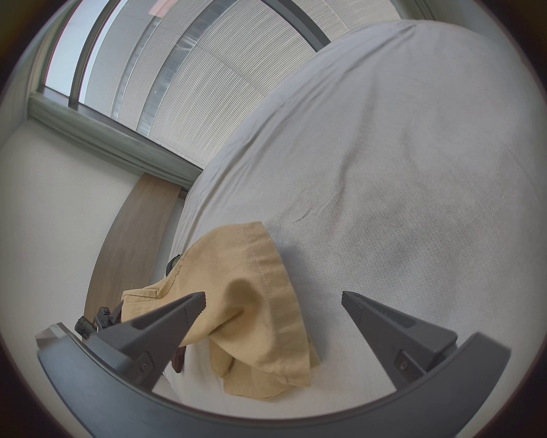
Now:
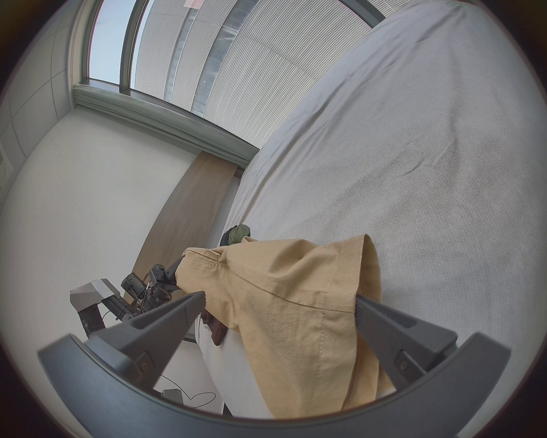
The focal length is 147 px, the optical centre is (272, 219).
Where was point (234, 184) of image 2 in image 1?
[178, 206]
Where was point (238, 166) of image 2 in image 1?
[181, 187]
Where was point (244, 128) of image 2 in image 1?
[187, 148]
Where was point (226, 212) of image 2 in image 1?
[171, 237]
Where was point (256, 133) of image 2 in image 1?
[201, 152]
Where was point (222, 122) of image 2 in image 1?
[166, 142]
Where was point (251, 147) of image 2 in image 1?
[195, 168]
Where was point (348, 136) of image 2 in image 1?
[264, 176]
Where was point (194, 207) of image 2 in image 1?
[138, 234]
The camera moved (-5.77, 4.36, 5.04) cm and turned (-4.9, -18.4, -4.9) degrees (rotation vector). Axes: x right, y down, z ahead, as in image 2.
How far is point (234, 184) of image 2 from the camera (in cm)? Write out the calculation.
In image 1: (178, 206)
Lens distortion: too large to triangulate
Depth by eye ≈ 135.6 cm
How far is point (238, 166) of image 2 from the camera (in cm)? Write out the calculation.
In image 1: (181, 187)
Lens distortion: too large to triangulate
Depth by eye ≈ 138.5 cm
